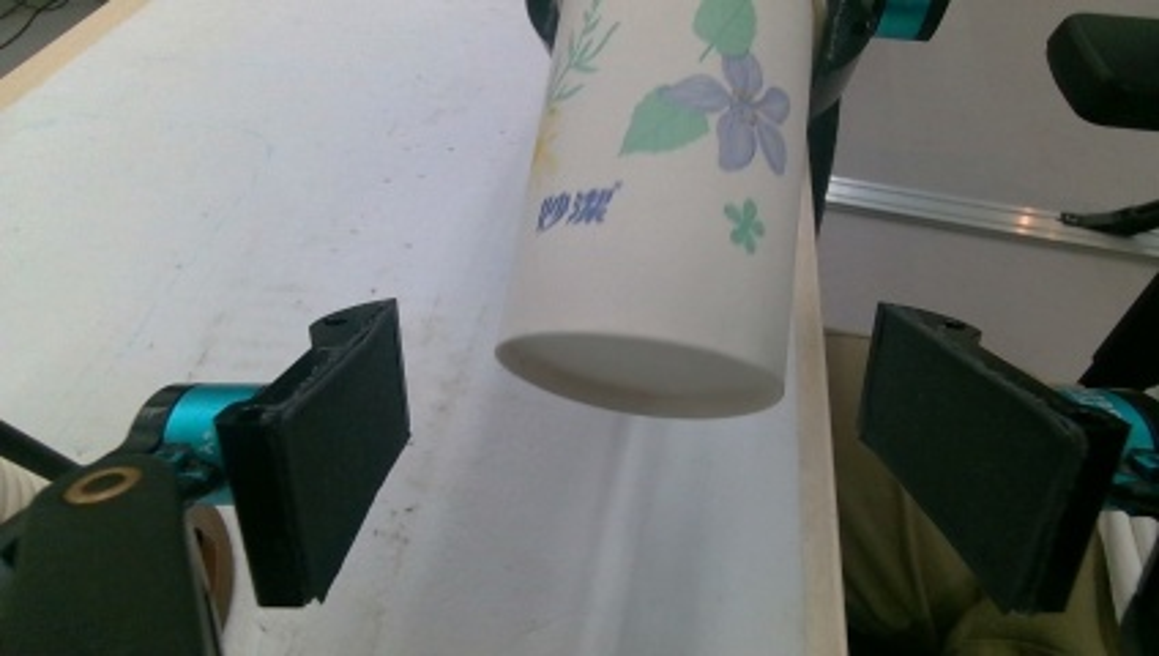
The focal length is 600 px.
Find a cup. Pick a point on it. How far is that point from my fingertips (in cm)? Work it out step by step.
Where the fingertips would meet: at (630, 366), depth ≈ 11.4 cm
Cup: at (649, 312), depth ≈ 9.5 cm
Forward = object depth - fingertip depth = 9.5 - 11.4 = -1.9 cm
Right of the fingertips ≈ 0.2 cm
Down from the fingertips ≈ -1.0 cm
Straight-line distance = √(forward² + right² + down²) = √((-1.9)² + 0.2² + (-1.0)²) = 2.2 cm
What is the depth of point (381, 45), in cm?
42.7
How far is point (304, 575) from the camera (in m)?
0.071
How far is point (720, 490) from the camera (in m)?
0.225
